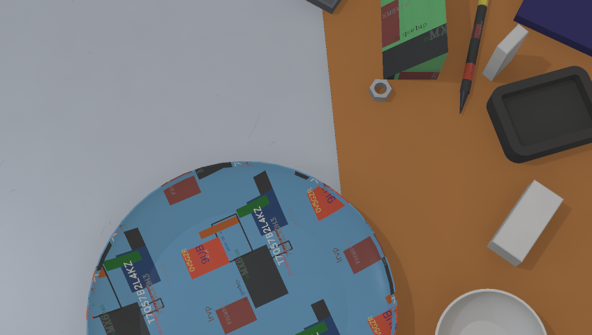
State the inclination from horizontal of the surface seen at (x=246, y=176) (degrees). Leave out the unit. 34
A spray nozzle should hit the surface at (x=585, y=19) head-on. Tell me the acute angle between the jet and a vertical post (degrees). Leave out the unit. 0
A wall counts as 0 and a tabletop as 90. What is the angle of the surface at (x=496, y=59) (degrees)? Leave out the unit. 0
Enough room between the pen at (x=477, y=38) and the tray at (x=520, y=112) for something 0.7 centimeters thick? Yes.
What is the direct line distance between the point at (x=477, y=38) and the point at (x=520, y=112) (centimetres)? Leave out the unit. 7.4
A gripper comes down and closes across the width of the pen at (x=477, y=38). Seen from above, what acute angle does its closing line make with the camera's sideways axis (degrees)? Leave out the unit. 14
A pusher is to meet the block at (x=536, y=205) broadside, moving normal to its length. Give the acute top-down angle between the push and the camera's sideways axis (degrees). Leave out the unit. 37
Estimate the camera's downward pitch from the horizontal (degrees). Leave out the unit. 72
